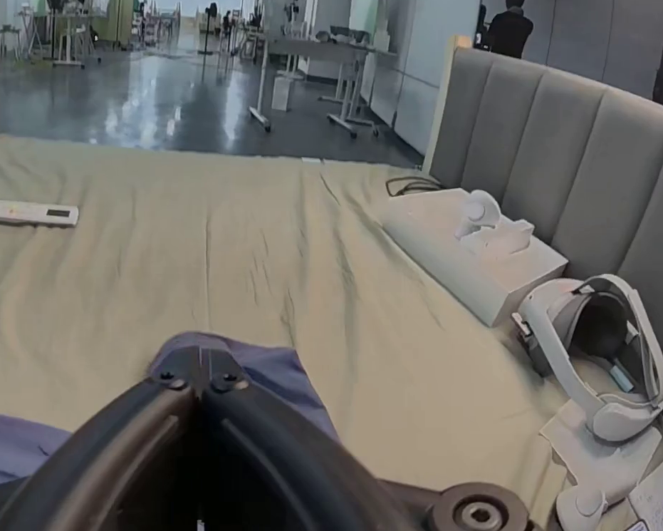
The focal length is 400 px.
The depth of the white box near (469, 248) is 627 mm.
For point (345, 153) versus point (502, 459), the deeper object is point (345, 153).
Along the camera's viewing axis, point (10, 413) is 268 mm out.
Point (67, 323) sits 377 mm from the camera.
